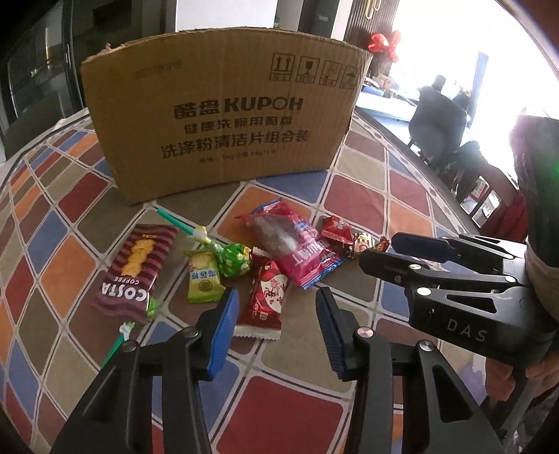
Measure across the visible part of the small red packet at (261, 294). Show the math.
Actual size ~ 5.0 cm
Opposite edges: (256, 337), (266, 263)
Size in pixels = sqrt((266 - 256)**2 + (337 - 263)**2) = 75 px
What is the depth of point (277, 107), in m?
0.149
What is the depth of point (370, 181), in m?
0.246
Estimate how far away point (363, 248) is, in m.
0.166
